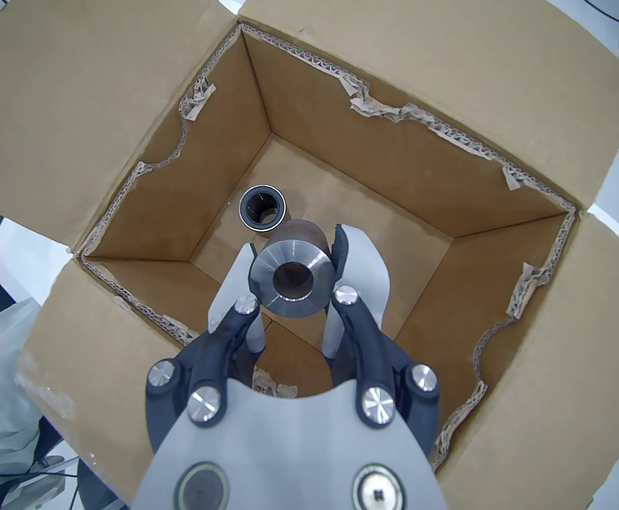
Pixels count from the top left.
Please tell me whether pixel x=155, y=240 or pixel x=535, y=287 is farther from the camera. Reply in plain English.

Of pixel x=155, y=240 and pixel x=535, y=287, the one farther from the camera is pixel x=155, y=240.

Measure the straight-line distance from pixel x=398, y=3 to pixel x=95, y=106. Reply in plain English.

Straight-line distance, pixel x=398, y=3 to pixel x=95, y=106: 23.3 centimetres.

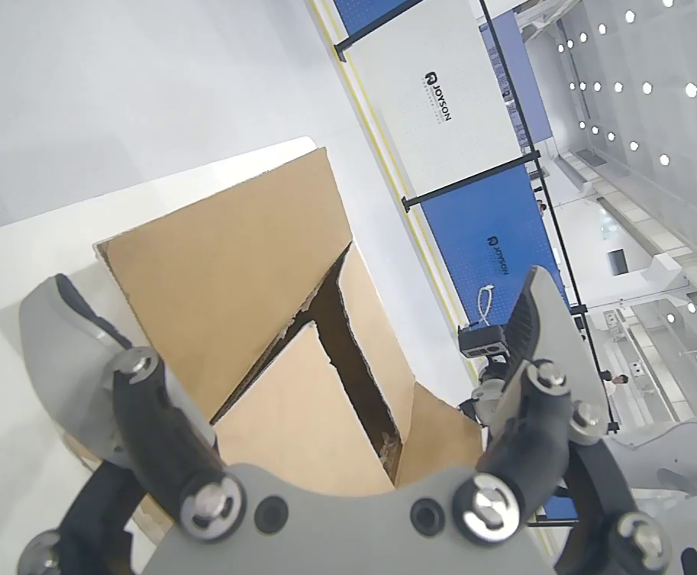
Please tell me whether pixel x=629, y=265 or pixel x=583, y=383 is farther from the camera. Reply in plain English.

Of pixel x=629, y=265 and pixel x=583, y=383, the one farther from the camera is pixel x=629, y=265.

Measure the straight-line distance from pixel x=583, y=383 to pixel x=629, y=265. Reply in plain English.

Straight-line distance, pixel x=583, y=383 to pixel x=629, y=265: 824.9 centimetres.

